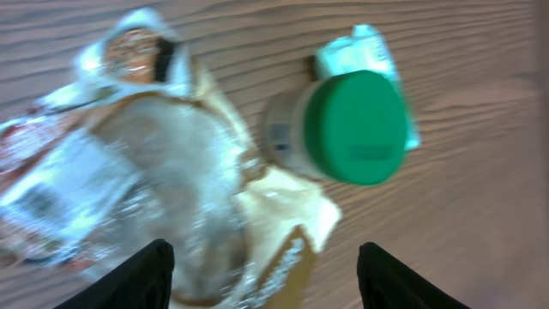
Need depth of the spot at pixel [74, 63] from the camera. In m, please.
0.163 meters

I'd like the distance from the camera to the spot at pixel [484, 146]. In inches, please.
13.5 inches

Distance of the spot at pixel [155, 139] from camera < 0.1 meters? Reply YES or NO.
NO

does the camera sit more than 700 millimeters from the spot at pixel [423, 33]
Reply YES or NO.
NO

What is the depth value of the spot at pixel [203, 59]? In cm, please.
19.4 centimeters

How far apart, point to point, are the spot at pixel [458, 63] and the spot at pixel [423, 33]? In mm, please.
64 millimeters

